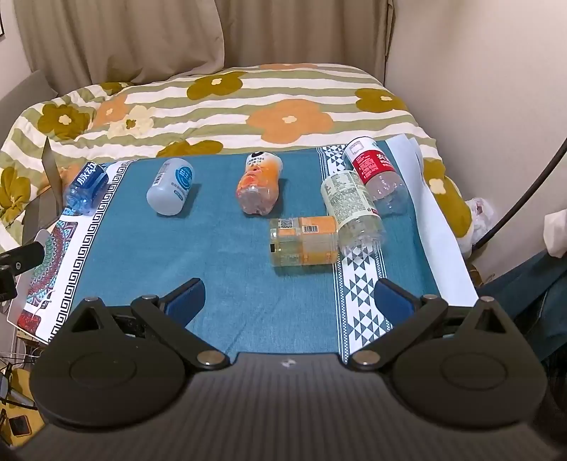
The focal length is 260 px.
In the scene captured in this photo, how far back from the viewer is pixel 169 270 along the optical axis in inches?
12.80

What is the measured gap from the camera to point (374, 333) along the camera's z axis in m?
0.271

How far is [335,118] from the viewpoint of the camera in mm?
846

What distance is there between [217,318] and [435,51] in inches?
44.78

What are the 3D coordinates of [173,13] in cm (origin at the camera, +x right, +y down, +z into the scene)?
(-57.0, -103.0, 92.6)

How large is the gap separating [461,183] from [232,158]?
81.3 centimetres

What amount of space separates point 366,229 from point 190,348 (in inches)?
10.68

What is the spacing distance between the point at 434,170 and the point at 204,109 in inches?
32.09

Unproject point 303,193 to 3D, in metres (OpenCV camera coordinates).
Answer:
(0.024, -0.040, 0.404)

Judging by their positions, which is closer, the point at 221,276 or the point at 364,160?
the point at 221,276

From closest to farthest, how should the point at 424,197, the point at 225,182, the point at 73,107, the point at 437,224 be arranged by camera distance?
the point at 437,224
the point at 424,197
the point at 225,182
the point at 73,107

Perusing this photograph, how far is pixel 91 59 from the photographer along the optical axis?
3.287 ft

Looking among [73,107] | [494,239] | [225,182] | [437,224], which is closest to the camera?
[437,224]

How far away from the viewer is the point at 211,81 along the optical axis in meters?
1.039

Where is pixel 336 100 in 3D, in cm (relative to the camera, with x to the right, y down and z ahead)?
(18.6, -45.7, 93.0)

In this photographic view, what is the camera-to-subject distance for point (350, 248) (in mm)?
315

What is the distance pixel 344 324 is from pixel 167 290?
222 mm

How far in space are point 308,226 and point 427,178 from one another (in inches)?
17.07

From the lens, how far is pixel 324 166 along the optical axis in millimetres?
441

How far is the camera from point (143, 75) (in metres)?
1.234

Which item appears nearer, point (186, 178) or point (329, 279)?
point (329, 279)

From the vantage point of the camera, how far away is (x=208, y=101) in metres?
0.947

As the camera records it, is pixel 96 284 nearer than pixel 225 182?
Yes
